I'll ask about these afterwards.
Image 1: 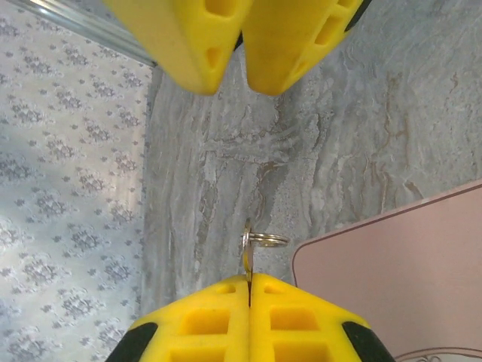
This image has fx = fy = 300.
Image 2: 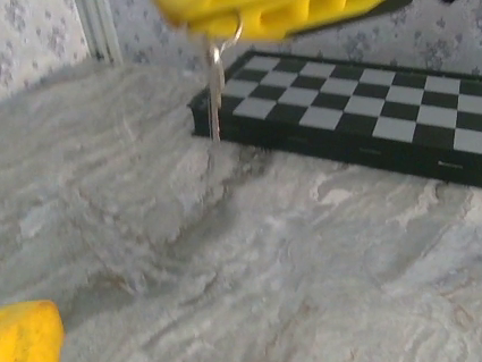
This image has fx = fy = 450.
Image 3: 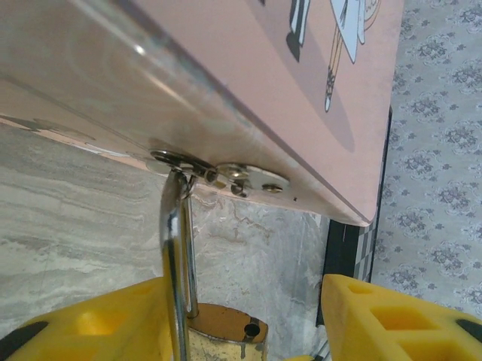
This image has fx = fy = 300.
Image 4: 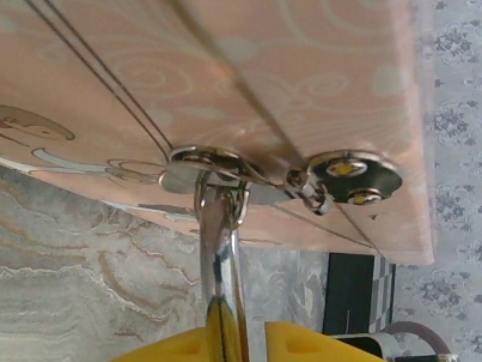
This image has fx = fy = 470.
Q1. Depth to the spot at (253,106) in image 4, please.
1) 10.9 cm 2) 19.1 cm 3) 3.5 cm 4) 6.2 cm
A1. 4

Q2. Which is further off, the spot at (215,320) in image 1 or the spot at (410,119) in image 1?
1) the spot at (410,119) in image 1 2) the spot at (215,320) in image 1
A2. 1

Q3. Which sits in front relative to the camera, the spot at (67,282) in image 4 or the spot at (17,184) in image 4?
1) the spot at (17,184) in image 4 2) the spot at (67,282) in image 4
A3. 1

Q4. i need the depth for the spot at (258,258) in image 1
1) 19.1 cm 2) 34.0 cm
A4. 2

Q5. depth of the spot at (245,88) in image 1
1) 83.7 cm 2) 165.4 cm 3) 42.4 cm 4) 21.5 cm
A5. 3

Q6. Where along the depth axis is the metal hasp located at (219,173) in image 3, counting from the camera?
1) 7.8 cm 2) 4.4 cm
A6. 1

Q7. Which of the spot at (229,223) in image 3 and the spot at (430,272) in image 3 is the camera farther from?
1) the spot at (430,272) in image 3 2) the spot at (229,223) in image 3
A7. 1

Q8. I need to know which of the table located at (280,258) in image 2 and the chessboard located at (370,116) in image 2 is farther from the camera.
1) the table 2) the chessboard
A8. 2

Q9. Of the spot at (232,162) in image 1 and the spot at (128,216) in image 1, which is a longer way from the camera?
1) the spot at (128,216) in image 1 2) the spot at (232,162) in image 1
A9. 1

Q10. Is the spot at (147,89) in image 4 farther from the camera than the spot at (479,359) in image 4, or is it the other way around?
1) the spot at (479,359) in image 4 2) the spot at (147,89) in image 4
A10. 1

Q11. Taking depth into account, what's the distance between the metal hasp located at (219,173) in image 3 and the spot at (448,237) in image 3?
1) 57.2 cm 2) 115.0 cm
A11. 1

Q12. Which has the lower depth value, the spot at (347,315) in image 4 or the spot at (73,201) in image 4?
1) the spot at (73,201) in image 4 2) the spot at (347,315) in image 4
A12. 1

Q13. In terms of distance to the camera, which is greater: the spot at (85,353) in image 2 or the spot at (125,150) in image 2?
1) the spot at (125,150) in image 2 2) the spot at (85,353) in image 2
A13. 1

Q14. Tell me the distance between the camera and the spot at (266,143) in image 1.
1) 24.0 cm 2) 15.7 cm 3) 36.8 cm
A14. 3

